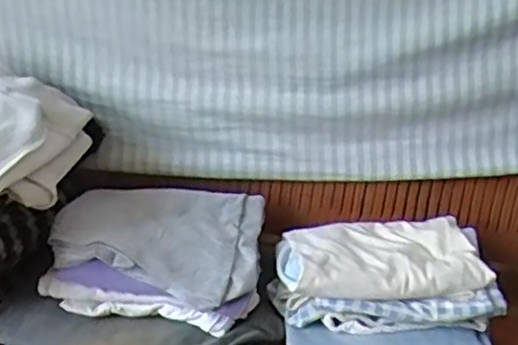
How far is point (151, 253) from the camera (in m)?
0.730
